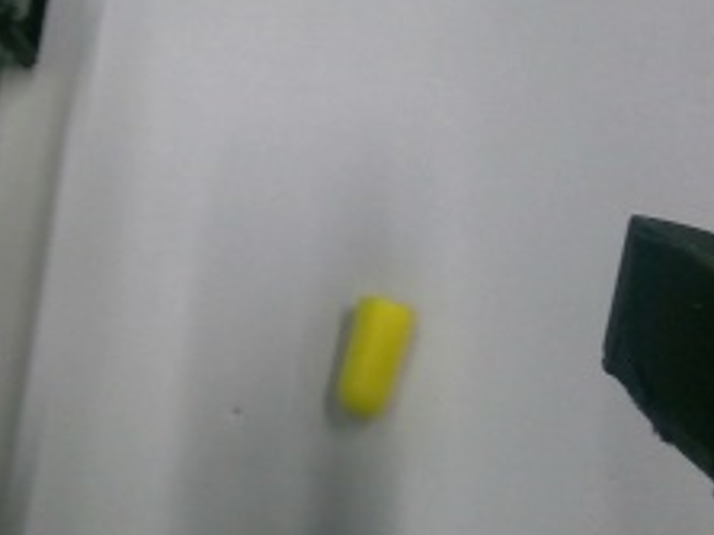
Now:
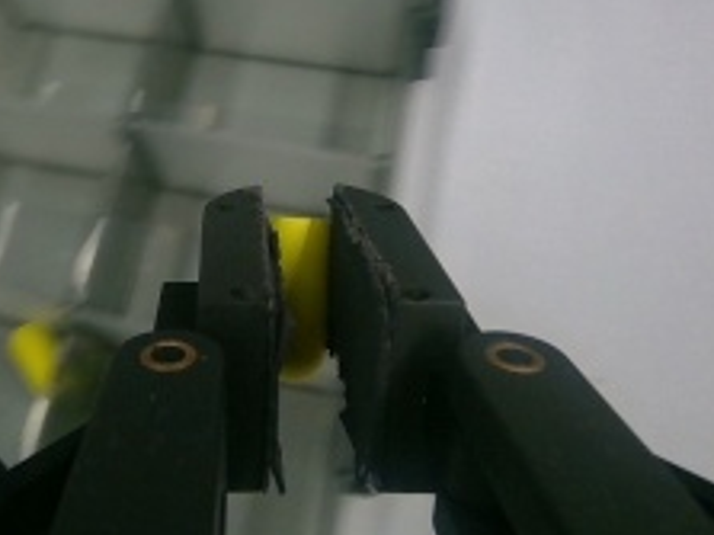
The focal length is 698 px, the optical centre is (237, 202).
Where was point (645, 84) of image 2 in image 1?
[294, 47]
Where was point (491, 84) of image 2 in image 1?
[120, 63]
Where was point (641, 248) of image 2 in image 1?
[287, 241]
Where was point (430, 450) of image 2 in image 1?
on the gripper
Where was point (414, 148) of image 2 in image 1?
[27, 150]
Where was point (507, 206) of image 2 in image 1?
[134, 209]
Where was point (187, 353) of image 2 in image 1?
on the gripper
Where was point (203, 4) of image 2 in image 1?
out of view
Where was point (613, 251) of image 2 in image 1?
[254, 249]
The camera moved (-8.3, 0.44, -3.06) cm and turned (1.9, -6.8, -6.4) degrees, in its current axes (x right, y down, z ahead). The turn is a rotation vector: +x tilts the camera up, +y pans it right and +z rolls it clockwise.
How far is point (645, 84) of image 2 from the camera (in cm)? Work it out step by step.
In image 1: (294, 47)
Lens distortion: small
Corrected for the turn = (294, 47) rotated by (-1.9, 6.8, 6.4) degrees = (394, 81)
Parallax in x = 394 - 645 = -251 px
Pixels from centre = 394 - 237 = 157 px
Depth = (focal length × move right - pixels from centre × move ahead) / parallax = (698 × (-8.3) - 157 × (-3.06)) / (-251) = (-5793.4 - (-480.42)) / (-251) = -5312.98 / (-251) = 21.2 cm
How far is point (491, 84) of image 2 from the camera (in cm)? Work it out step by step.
In image 1: (120, 63)
Lens distortion: small
Corrected for the turn = (120, 63) rotated by (-1.9, 6.8, 6.4) degrees = (219, 81)
Parallax in x = 219 - 491 = -272 px
Pixels from centre = 219 - 237 = -18 px
Depth = (focal length × move right - pixels from centre × move ahead) / parallax = (698 × (-8.3) - (-18) × (-3.06)) / (-272) = (-5793.4 - 55.08) / (-272) = -5848.48 / (-272) = 21.5 cm
